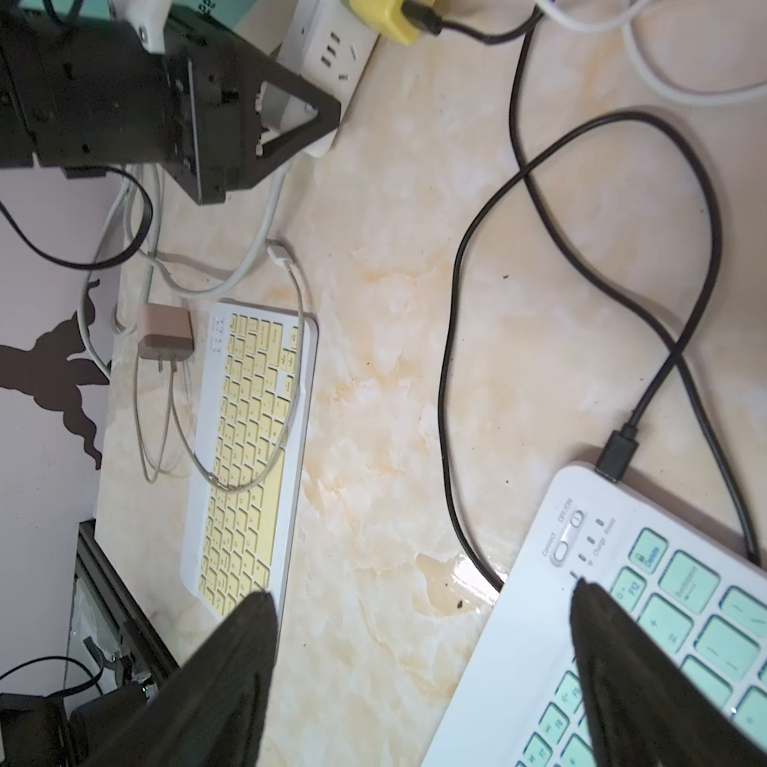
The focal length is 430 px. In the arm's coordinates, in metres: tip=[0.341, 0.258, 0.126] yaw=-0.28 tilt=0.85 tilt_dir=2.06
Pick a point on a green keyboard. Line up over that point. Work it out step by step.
Green keyboard: pixel (750, 630)
Spot straight below the gripper: (581, 525)
Gap right in the image ~ 0.054 m
Gap up in the image ~ -0.023 m
Image right, in the arm's axes = (cos(yaw), sin(yaw)) = (cos(-0.28), sin(-0.28)) = (0.961, -0.276)
Image up, in the arm's axes = (-sin(yaw), cos(yaw)) = (0.276, 0.961)
Move = gap right * image right + gap up * image up = 0.054 * (0.961, -0.276) + (-0.023) * (0.276, 0.961) = (0.046, -0.037) m
Goal = tip + move = (0.341, 0.258) + (0.046, -0.037) = (0.387, 0.221) m
Distance to move = sqrt(0.046**2 + (-0.037)**2) = 0.059 m
Lined up before the move (within 0.02 m)? 0.059 >= 0.02, so no
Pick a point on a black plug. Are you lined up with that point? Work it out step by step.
Black plug: pixel (618, 454)
Spot straight below the gripper: (581, 525)
Gap right in the image ~ 0.016 m
Gap up in the image ~ 0.028 m
Image right, in the arm's axes = (cos(yaw), sin(yaw)) = (cos(-0.28), sin(-0.28)) = (0.961, -0.276)
Image up, in the arm's axes = (-sin(yaw), cos(yaw)) = (0.276, 0.961)
Move = gap right * image right + gap up * image up = 0.016 * (0.961, -0.276) + 0.028 * (0.276, 0.961) = (0.023, 0.022) m
Goal = tip + move = (0.341, 0.258) + (0.023, 0.022) = (0.364, 0.280) m
Distance to move = sqrt(0.023**2 + 0.022**2) = 0.032 m
Lined up (within 0.02 m)? 0.032 >= 0.02, so no
